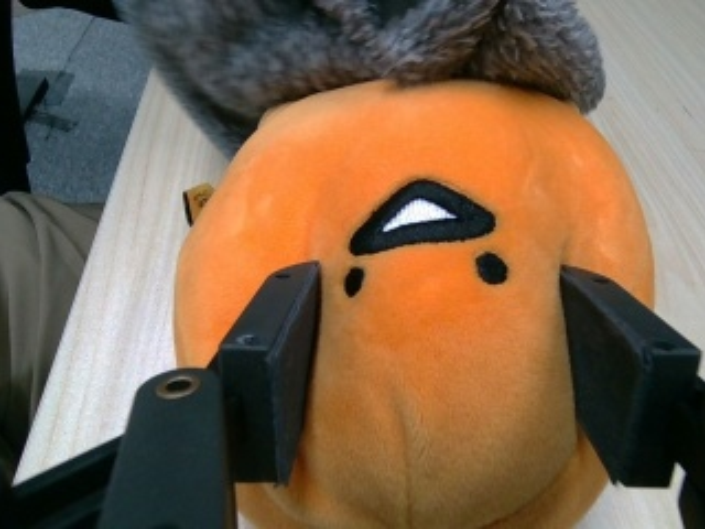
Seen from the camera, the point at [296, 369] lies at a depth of 7.8 centimeters.
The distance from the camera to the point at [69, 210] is 30.3 centimeters.
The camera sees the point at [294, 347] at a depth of 7.6 centimeters.
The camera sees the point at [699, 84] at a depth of 34.6 centimeters.
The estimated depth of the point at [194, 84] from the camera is 15.4 centimeters.
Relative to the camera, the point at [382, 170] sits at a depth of 10.0 centimeters.
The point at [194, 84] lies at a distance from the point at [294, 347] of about 11.2 centimeters.
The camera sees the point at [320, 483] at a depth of 8.3 centimeters.
